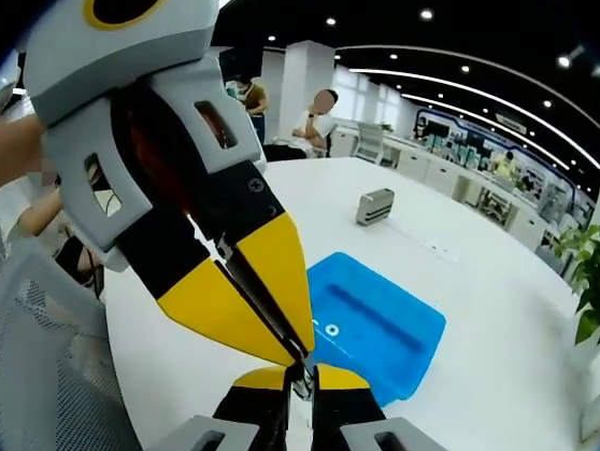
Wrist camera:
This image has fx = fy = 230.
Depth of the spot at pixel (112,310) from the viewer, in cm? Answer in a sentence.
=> The spot at pixel (112,310) has a depth from the camera of 21.6 cm.
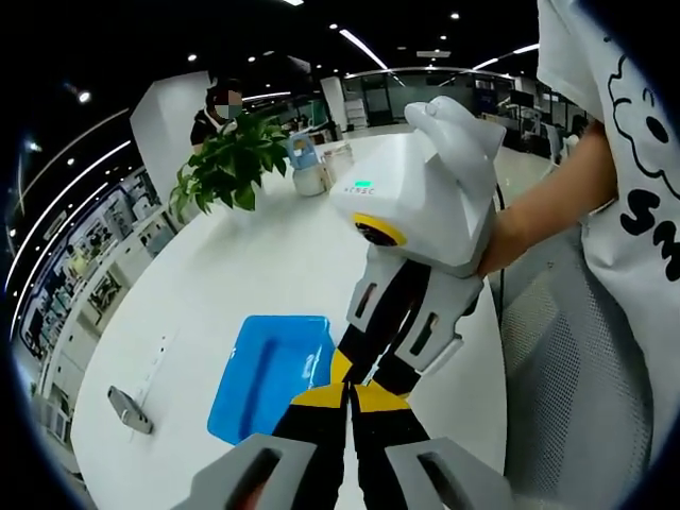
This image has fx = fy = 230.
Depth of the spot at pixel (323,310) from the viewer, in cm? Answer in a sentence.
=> The spot at pixel (323,310) has a depth from the camera of 33.0 cm.
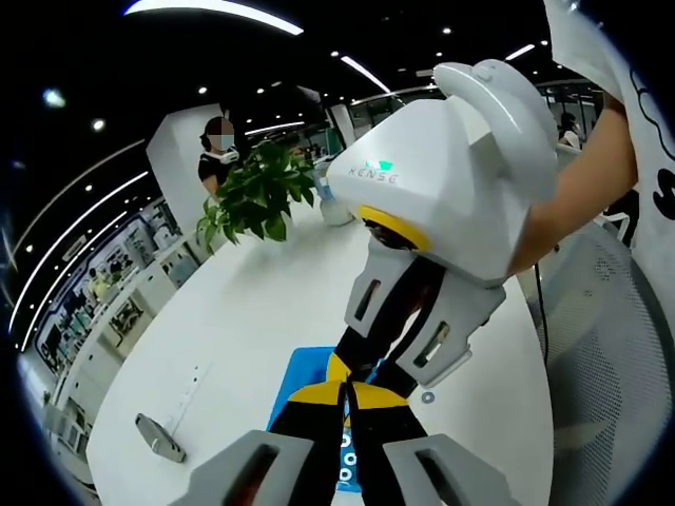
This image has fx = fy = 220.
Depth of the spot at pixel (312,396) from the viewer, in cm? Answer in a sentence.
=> The spot at pixel (312,396) has a depth from the camera of 8.5 cm.
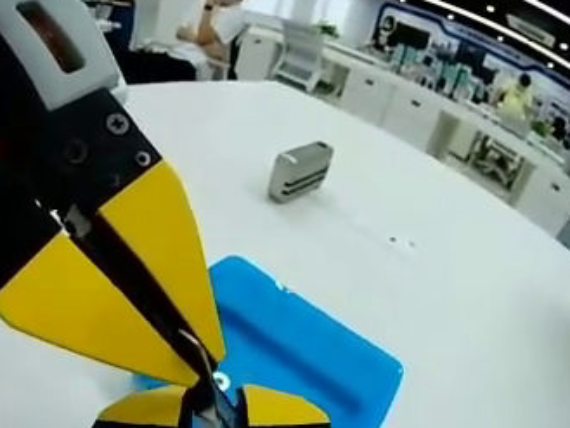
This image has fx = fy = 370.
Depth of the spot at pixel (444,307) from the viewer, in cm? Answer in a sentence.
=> The spot at pixel (444,307) has a depth from the camera of 41.1 cm.
